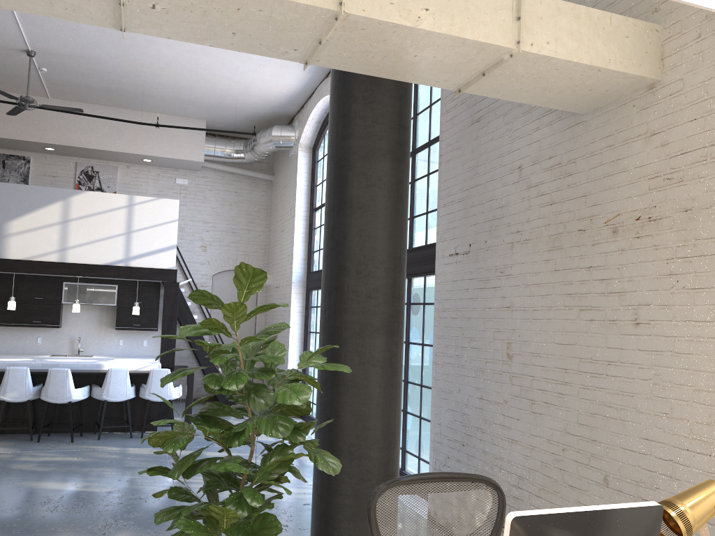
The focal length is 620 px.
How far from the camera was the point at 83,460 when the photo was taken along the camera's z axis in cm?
703

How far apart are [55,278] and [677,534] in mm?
11059

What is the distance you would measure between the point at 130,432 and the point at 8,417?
1.63 metres

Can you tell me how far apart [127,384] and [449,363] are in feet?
16.6

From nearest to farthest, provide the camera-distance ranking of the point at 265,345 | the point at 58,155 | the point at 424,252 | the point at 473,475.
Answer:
the point at 265,345 < the point at 473,475 < the point at 424,252 < the point at 58,155

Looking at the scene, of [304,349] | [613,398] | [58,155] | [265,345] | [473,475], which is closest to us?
[265,345]

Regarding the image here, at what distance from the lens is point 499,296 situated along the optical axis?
4.53 meters

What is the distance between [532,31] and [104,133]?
999 centimetres

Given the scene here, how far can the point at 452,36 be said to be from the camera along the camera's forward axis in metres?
2.82

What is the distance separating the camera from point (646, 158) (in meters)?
3.28

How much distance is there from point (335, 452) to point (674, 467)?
177cm

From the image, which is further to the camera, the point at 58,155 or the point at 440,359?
the point at 58,155

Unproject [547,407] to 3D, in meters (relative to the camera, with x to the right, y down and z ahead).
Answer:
(1.21, 0.83, 3.94)

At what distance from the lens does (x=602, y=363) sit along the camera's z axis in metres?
3.50

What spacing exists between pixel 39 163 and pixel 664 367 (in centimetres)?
1163

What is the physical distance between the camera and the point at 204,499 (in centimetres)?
572

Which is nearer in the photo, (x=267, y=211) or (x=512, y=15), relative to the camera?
(x=512, y=15)

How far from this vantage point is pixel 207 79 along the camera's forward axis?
32.1ft

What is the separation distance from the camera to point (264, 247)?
12943 mm

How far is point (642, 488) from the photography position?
3.17 meters

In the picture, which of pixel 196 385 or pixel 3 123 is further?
pixel 196 385

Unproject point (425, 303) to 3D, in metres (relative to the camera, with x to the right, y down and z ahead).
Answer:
(0.70, 0.27, 6.40)

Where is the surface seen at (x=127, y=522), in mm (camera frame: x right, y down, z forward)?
(-1860, 1980, 5005)
